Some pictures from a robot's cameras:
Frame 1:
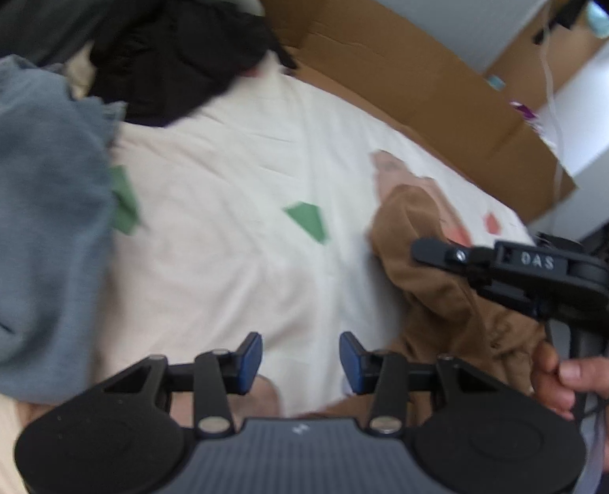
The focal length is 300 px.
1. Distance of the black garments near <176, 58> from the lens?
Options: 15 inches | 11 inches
11 inches
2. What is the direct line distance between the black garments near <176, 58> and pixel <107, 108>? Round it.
4 inches.
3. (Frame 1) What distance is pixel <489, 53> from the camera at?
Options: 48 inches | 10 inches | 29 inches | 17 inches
17 inches
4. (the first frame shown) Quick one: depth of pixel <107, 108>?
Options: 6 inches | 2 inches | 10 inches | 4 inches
10 inches
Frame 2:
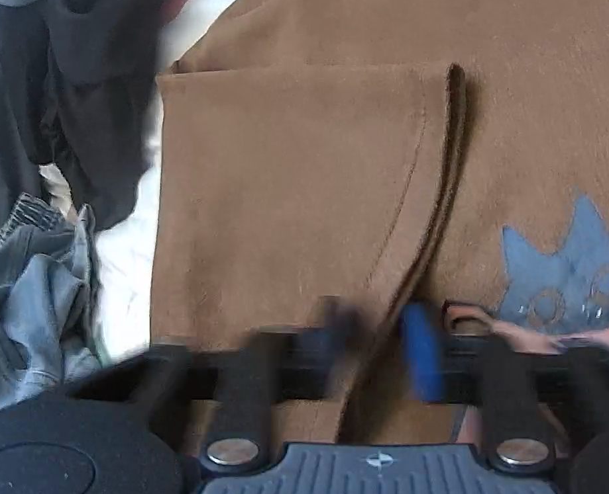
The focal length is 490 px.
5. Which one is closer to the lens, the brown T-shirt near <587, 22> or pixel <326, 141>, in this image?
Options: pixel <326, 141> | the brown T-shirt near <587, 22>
the brown T-shirt near <587, 22>
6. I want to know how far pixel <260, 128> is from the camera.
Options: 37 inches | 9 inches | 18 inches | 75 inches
9 inches
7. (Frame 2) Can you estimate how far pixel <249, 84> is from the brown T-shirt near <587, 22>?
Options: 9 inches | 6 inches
6 inches
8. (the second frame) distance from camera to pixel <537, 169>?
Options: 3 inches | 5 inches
5 inches
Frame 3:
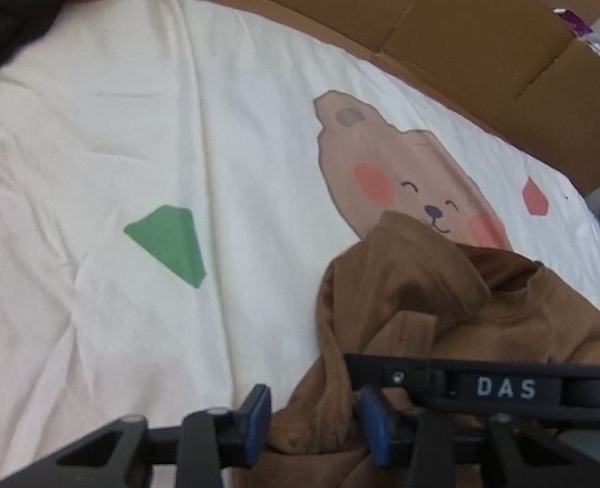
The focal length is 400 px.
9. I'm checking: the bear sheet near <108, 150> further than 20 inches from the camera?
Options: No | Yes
No
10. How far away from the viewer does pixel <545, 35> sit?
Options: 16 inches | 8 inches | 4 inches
16 inches
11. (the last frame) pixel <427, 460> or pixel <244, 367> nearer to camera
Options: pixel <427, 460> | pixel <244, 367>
pixel <427, 460>
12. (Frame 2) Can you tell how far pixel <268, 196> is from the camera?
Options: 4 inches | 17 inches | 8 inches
8 inches
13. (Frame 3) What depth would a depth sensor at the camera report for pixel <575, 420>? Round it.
4 inches.
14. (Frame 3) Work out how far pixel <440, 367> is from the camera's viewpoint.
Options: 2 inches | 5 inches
5 inches
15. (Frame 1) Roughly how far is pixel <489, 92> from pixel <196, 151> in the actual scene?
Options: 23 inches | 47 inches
23 inches
